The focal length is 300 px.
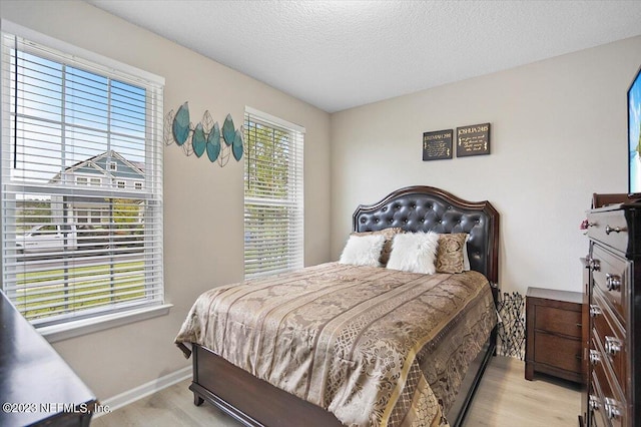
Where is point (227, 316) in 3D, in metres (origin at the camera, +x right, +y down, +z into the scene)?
(-0.55, 0.61, 1.76)

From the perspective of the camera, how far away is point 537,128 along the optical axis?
2.67 metres

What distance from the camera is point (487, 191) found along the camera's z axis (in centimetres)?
294

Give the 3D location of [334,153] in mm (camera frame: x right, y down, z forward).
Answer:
(188, -827, 4117)

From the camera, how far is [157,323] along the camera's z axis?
7.49 ft

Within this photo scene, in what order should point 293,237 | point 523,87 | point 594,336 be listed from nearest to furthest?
point 594,336 < point 523,87 < point 293,237

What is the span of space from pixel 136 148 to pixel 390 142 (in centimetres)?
262

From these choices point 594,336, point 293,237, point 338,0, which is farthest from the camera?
point 293,237

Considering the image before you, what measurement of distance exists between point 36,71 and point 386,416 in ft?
8.58

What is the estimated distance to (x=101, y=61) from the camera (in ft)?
6.61

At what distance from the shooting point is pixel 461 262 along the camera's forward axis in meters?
2.67

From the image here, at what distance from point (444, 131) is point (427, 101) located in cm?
41

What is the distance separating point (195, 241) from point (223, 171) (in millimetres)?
690

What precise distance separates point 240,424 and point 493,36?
3.28 meters

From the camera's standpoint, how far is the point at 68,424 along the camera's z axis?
405 millimetres

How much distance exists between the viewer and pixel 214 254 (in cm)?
269

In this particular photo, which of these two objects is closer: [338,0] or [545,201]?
[338,0]

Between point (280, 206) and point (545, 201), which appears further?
point (280, 206)

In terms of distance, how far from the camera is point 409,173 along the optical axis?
342 centimetres

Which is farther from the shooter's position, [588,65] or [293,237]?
[293,237]

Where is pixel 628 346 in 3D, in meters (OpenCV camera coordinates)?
(0.76, 0.33, 0.73)

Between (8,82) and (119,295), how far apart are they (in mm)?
1440

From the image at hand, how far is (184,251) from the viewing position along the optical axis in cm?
246
